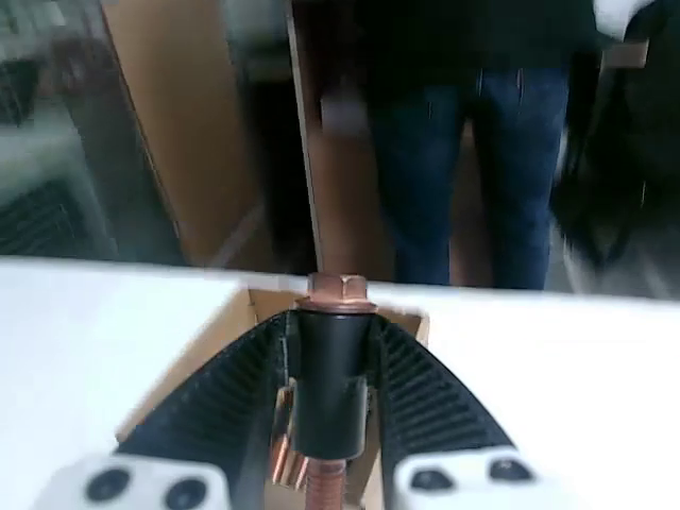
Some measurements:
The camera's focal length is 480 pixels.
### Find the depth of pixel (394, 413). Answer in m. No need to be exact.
0.09 m

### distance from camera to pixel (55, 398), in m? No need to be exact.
0.36 m

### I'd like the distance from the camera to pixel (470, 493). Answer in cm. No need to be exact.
7 cm

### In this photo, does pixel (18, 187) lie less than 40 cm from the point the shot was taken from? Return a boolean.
false

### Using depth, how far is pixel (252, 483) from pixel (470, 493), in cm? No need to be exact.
4 cm

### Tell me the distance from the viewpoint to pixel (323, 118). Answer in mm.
989 mm

